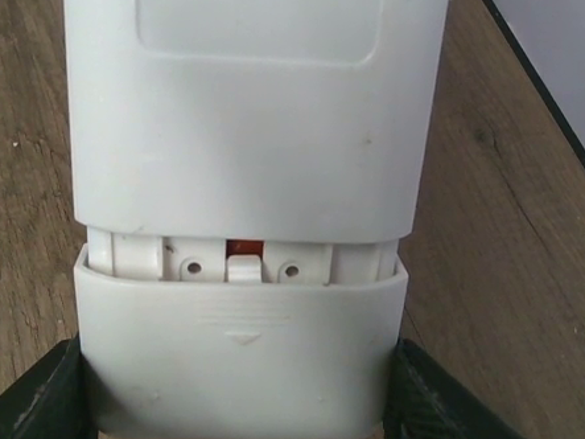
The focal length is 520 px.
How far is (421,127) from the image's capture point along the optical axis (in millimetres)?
77

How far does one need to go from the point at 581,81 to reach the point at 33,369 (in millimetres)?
520

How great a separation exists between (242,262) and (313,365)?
0.068 ft

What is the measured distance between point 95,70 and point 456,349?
0.998ft

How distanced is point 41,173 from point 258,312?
0.236 m

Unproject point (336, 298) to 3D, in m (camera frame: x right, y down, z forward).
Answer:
(0.007, 0.012, 0.082)

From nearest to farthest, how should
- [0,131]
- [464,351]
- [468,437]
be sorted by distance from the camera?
[468,437] → [0,131] → [464,351]

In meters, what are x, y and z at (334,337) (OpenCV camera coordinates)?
(0.007, 0.019, 0.084)

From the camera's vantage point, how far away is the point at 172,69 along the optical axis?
2.65 inches

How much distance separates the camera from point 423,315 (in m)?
0.327

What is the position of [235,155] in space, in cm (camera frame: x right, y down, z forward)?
(-0.8, -0.9, 7.2)

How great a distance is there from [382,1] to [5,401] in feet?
0.241

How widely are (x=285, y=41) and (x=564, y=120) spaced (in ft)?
1.611

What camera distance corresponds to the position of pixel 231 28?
0.067 metres

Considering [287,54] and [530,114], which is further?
[530,114]

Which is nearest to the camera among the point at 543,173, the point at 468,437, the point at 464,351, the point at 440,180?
the point at 468,437

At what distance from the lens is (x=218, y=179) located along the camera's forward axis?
2.87 inches

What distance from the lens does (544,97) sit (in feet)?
1.593

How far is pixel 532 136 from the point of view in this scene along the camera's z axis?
43.7 centimetres

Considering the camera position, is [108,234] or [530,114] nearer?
[108,234]

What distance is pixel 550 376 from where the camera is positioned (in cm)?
34.5

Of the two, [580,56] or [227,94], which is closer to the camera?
[227,94]

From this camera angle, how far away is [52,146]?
279 millimetres
